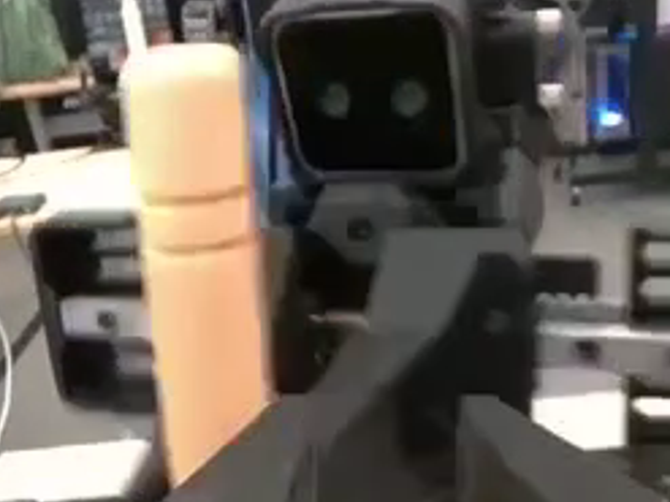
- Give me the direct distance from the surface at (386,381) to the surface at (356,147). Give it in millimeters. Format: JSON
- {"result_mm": 74}
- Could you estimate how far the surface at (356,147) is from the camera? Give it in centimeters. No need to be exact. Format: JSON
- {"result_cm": 21}
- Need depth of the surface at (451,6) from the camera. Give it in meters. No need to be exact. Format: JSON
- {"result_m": 0.19}
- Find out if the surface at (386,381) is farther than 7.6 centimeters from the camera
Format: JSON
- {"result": true}
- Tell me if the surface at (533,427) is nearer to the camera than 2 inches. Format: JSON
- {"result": false}
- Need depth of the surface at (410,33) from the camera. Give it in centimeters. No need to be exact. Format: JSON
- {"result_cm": 19}
